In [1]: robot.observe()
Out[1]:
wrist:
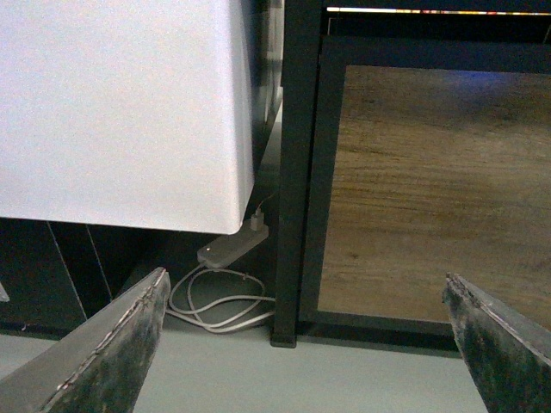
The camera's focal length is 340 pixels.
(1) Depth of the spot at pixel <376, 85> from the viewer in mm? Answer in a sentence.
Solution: The camera is separated from the spot at pixel <376, 85> by 402 mm.
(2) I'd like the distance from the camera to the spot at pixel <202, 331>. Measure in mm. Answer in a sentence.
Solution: The camera depth at the spot at pixel <202, 331> is 731 mm.
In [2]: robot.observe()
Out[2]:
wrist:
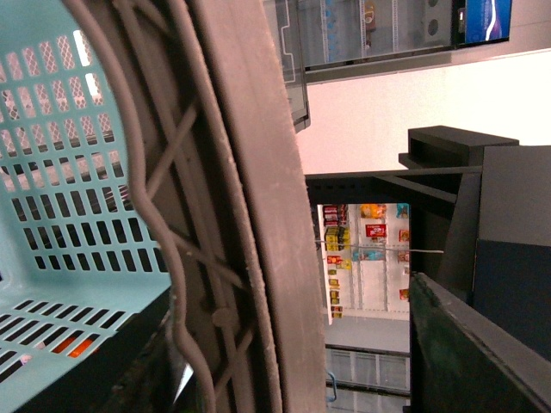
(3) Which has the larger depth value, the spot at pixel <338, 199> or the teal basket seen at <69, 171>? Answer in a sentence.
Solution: Looking at the spot at pixel <338, 199> and the teal basket seen at <69, 171>, the one further back is the spot at pixel <338, 199>.
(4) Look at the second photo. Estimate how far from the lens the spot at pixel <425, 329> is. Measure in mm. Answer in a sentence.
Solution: From where the picture was taken, the spot at pixel <425, 329> is about 91 mm away.
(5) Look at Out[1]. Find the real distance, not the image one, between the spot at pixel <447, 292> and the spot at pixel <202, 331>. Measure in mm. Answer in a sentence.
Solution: The straight-line distance between the spot at pixel <447, 292> and the spot at pixel <202, 331> is 705 mm.
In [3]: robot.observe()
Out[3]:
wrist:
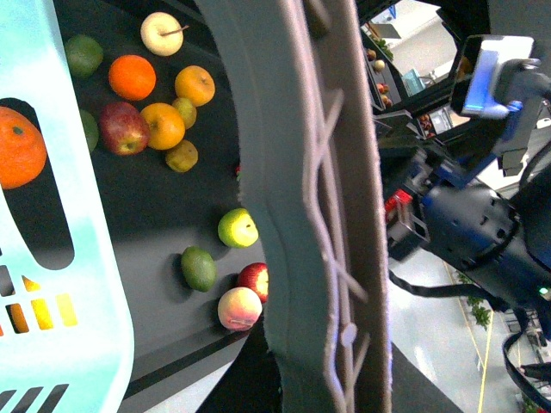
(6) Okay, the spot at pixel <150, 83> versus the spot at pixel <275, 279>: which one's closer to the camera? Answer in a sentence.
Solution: Of the spot at pixel <150, 83> and the spot at pixel <275, 279>, the shallower in depth is the spot at pixel <275, 279>.
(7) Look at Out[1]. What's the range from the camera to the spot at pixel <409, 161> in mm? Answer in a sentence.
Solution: The camera sees the spot at pixel <409, 161> at a depth of 447 mm.
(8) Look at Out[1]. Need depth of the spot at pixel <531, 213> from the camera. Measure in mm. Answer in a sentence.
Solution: Looking through the camera, the spot at pixel <531, 213> is about 467 mm away.
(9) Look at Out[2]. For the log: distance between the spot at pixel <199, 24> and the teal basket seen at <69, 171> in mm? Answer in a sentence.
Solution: The distance separating the spot at pixel <199, 24> and the teal basket seen at <69, 171> is roughly 265 mm.
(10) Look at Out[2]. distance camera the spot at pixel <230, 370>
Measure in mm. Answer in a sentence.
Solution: The camera depth at the spot at pixel <230, 370> is 72 mm.
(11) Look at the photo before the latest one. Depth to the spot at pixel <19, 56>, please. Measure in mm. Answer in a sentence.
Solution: Measured from the camera, the spot at pixel <19, 56> is 244 mm away.
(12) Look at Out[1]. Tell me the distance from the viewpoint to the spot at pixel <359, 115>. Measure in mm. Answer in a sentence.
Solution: The z-distance from the camera to the spot at pixel <359, 115> is 423 mm.
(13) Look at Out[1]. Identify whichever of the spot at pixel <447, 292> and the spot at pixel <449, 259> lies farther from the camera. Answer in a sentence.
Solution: Ranking the spot at pixel <447, 292> and the spot at pixel <449, 259> by depth, the farther comes out as the spot at pixel <449, 259>.
